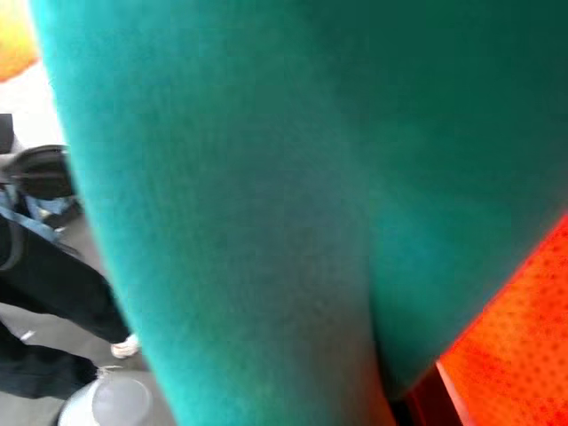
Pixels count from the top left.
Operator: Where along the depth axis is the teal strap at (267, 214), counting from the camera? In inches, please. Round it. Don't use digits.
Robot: two inches
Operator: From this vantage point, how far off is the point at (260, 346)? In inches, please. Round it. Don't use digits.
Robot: two inches
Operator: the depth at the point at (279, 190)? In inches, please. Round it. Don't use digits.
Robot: two inches
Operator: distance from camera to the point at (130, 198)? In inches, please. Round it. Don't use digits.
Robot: two inches
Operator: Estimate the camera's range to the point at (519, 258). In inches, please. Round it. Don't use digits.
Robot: two inches
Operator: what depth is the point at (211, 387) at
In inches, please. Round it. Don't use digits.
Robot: two inches
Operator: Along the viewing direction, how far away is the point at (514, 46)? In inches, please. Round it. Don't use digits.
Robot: two inches
